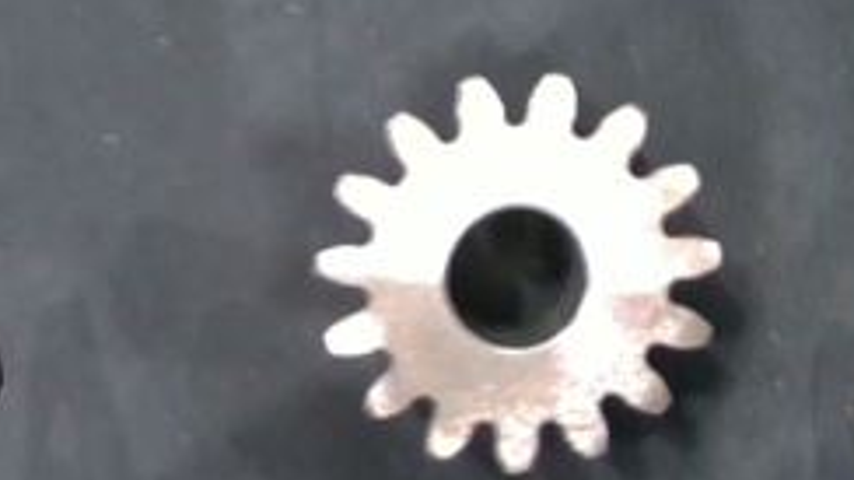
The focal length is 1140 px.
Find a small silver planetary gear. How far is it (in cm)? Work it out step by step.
Location: (516, 271)
Edges: (334, 282), (719, 265)
Size in pixels = √((719 − 334)² + (282 − 265)²) = 385 px
Real size ≈ 4.0 cm
Depth = focal length × real size / size in pixels = 1140 × 4.0 / 385 = 11.8 cm
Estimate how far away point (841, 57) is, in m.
0.134
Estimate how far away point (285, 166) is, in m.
0.142
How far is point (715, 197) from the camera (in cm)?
13.9
